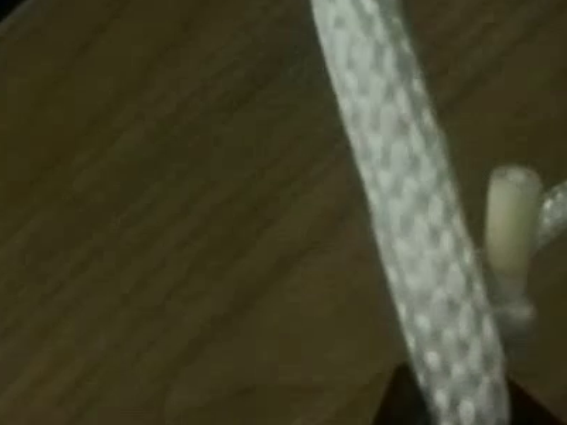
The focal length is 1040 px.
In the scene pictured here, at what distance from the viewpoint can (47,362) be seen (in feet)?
0.815

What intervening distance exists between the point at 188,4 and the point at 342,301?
0.261 ft

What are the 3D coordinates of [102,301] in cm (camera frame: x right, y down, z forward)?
(-4.4, 2.2, 24.9)

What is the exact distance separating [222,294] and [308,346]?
0.025 m

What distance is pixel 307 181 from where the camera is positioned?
0.249 m

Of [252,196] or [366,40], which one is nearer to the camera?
[366,40]

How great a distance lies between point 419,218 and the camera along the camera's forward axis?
16.3cm

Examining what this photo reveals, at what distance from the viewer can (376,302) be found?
25.1 centimetres

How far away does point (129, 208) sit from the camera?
24.8 centimetres

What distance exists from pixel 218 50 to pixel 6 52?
5.0 centimetres

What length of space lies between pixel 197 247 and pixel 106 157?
30 mm

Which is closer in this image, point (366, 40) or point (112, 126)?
point (366, 40)

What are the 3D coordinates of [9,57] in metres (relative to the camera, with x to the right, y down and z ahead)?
(-0.065, -0.037, 0.247)

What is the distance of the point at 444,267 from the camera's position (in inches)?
6.33

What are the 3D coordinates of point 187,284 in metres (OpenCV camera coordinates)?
(-0.023, 0.018, 0.249)

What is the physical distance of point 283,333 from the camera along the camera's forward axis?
250mm

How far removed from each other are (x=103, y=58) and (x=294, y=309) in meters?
0.075

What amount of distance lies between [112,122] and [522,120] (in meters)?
0.097

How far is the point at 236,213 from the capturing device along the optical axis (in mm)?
249

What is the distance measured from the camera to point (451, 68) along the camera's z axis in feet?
0.819
